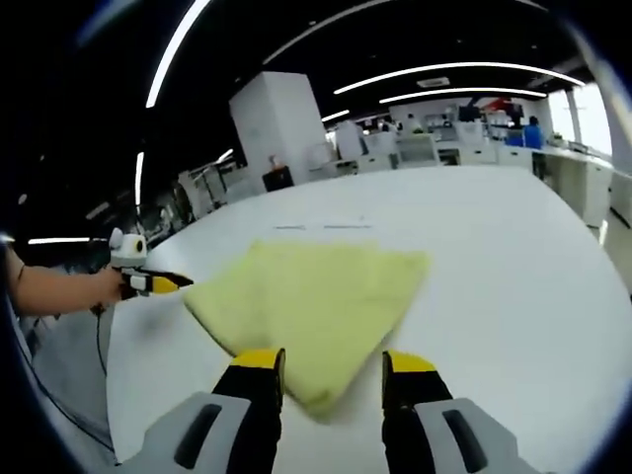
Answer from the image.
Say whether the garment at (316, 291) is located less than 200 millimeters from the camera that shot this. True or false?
false
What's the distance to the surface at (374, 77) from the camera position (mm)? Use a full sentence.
Along the camera's viewing axis, the surface at (374, 77) is 3371 millimeters out.
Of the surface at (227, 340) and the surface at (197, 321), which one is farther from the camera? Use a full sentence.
Comparing the surface at (197, 321) with the surface at (227, 340), the object at greater depth is the surface at (197, 321).
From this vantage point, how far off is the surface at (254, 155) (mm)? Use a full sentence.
Relative to the camera, the surface at (254, 155) sits at a depth of 2936 millimeters.
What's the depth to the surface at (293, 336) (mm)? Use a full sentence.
The camera is separated from the surface at (293, 336) by 183 millimeters.
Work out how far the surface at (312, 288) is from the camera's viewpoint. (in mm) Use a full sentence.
The range from the camera to the surface at (312, 288) is 245 millimeters.
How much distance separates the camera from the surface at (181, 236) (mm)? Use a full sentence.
Measured from the camera, the surface at (181, 236) is 1117 millimeters away.
